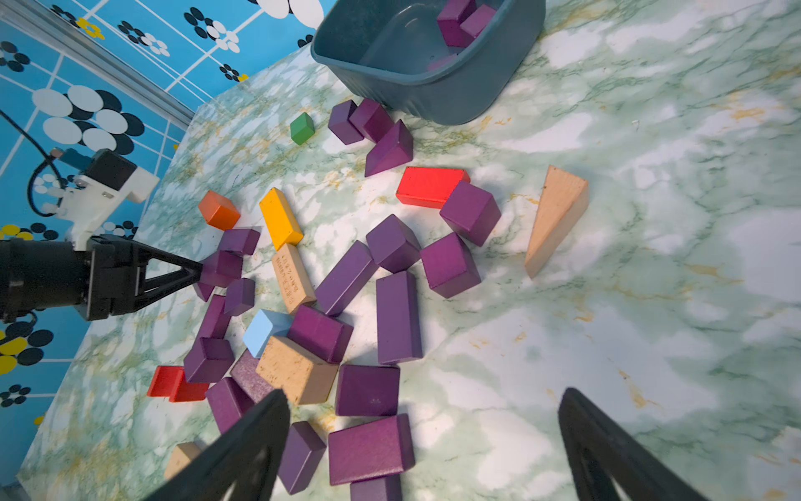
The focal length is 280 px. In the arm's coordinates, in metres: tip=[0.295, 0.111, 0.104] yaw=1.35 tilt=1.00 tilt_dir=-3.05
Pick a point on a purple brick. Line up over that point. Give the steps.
Purple brick: pixel (351, 272)
Where the gripper would land: (484, 402)
Error right in the picture ≈ -0.100 m
Error up in the picture ≈ 0.090 m
Picture right, in the arm's axes = (cos(yaw), sin(yaw)) = (cos(1.35), sin(1.35)) = (0.219, 0.976)
Picture up, in the arm's axes = (-sin(yaw), cos(yaw)) = (-0.976, 0.219)
Move = error right × picture right + error up × picture up = -0.100 × (0.219, 0.976) + 0.090 × (-0.976, 0.219) = (-0.110, -0.078) m
New position = tip + move = (0.295, 0.111) + (-0.110, -0.078) = (0.185, 0.033) m
Length of the move = √((-0.110)² + (-0.078)²) = 0.135 m
Lined up before moving (within 0.02 m)? 0.135 ≥ 0.02, so no
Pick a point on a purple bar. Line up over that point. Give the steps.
Purple bar: pixel (396, 287)
Where the gripper would land: (484, 402)
Error right in the picture ≈ -0.055 m
Error up in the picture ≈ 0.072 m
Picture right, in the arm's axes = (cos(yaw), sin(yaw)) = (cos(1.35), sin(1.35)) = (0.219, 0.976)
Picture up, in the arm's axes = (-sin(yaw), cos(yaw)) = (-0.976, 0.219)
Move = error right × picture right + error up × picture up = -0.055 × (0.219, 0.976) + 0.072 × (-0.976, 0.219) = (-0.082, -0.038) m
New position = tip + move = (0.295, 0.111) + (-0.082, -0.038) = (0.213, 0.073) m
Length of the move = √((-0.082)² + (-0.038)²) = 0.090 m
Lined up before moving (within 0.02 m)? 0.090 ≥ 0.02, so no
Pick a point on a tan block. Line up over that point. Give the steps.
Tan block: pixel (296, 287)
Where the gripper would land: (484, 402)
Error right in the picture ≈ -0.164 m
Error up in the picture ≈ 0.086 m
Picture right, in the arm's axes = (cos(yaw), sin(yaw)) = (cos(1.35), sin(1.35)) = (0.219, 0.976)
Picture up, in the arm's axes = (-sin(yaw), cos(yaw)) = (-0.976, 0.219)
Move = error right × picture right + error up × picture up = -0.164 × (0.219, 0.976) + 0.086 × (-0.976, 0.219) = (-0.120, -0.141) m
New position = tip + move = (0.295, 0.111) + (-0.120, -0.141) = (0.175, -0.030) m
Length of the move = √((-0.120)² + (-0.141)²) = 0.185 m
Lined up before moving (within 0.02 m)? 0.185 ≥ 0.02, so no
